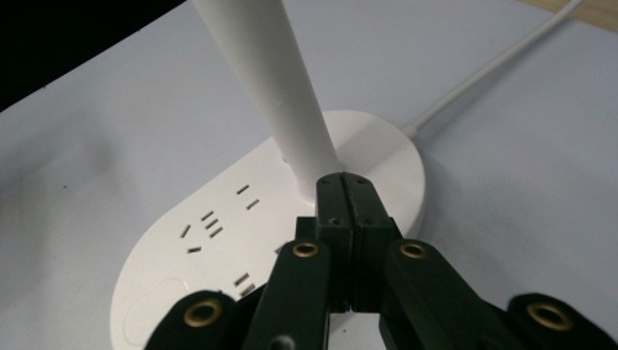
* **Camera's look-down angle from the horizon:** 55°
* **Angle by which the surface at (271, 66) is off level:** 87°
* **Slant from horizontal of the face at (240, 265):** 0°
